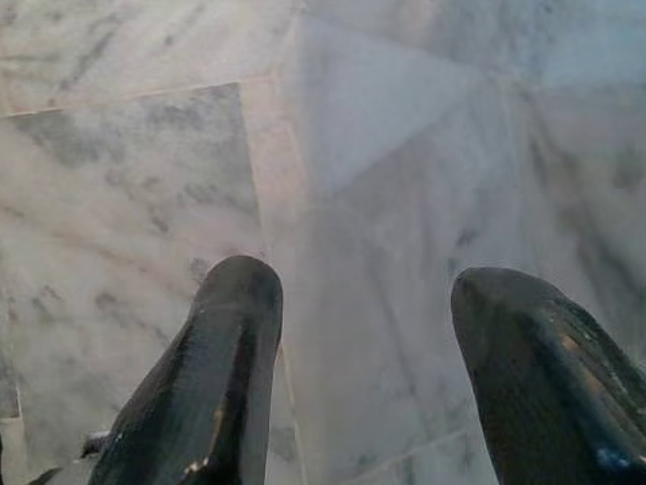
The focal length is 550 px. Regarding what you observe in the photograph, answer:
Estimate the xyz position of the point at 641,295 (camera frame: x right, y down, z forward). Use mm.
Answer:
(394, 66, 689)

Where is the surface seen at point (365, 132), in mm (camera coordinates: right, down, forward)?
(51, -133, 667)

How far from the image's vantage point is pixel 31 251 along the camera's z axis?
24.61 inches

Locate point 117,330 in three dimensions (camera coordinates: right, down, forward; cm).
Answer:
(-24.1, 10.4, 62.5)

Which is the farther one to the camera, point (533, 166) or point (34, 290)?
point (533, 166)

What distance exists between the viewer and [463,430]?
652 millimetres

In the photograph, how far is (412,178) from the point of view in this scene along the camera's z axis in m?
0.668

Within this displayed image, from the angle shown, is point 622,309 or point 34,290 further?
point 622,309

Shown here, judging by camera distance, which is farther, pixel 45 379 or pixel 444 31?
pixel 444 31

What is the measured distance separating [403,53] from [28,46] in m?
0.458

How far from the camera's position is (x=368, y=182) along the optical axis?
0.662 metres

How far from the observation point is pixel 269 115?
2.163 ft

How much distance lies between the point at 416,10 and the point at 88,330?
1.833ft

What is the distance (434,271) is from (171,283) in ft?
1.031

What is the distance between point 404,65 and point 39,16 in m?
0.451

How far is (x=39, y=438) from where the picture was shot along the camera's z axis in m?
0.607

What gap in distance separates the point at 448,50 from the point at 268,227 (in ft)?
1.031

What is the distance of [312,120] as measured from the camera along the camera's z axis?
26.09 inches

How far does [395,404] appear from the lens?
2.125 feet

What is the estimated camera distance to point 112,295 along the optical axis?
628 millimetres

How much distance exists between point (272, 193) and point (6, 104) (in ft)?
1.116
